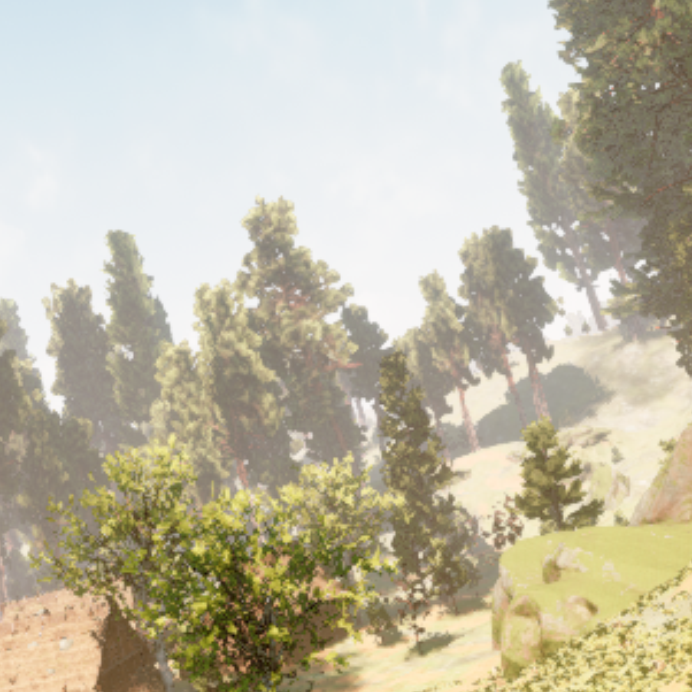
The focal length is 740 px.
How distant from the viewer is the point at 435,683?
36720 mm

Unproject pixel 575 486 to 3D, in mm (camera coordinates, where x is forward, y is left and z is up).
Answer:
(56265, -16533, -10651)

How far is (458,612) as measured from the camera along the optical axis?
57.6 meters

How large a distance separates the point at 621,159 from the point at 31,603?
74333 mm

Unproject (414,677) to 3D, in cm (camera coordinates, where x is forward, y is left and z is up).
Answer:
(3906, -345, -1789)

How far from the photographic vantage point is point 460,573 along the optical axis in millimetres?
57814

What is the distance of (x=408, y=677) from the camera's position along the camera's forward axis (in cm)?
3951

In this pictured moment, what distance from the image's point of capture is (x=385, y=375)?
241 ft

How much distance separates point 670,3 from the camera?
66982mm

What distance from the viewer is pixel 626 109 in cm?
7612

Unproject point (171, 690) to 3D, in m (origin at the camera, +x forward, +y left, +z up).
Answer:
(40.86, 10.38, -20.27)

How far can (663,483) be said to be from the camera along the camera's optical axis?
43.1 metres

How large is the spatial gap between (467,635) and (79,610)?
25983mm

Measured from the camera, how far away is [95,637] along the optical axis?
4591cm
